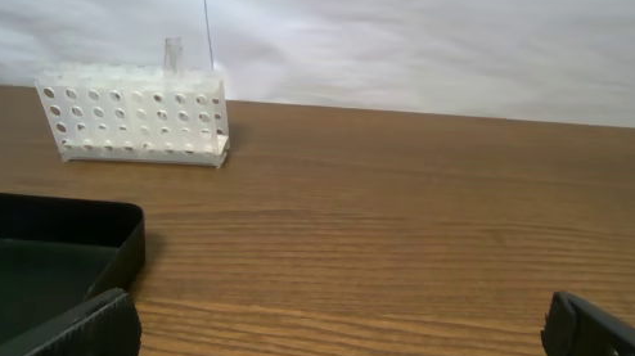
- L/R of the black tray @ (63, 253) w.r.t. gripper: Left
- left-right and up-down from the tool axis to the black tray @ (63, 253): 23 cm left, 14 cm down
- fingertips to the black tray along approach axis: 20 cm
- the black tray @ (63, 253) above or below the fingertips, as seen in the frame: Above
